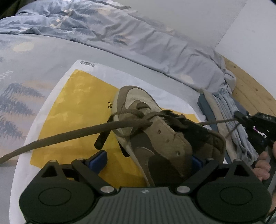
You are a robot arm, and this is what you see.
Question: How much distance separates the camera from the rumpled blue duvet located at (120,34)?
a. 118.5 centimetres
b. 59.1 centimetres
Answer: b

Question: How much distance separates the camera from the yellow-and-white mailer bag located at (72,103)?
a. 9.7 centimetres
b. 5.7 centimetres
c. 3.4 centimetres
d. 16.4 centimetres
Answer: d

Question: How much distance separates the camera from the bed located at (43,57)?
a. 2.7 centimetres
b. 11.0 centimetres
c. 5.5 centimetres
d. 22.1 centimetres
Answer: d

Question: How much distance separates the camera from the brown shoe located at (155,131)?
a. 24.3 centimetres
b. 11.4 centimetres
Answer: b

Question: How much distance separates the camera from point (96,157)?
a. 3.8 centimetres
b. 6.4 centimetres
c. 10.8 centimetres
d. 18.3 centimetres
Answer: c

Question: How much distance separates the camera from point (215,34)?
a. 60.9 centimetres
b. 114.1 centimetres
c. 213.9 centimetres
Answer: b

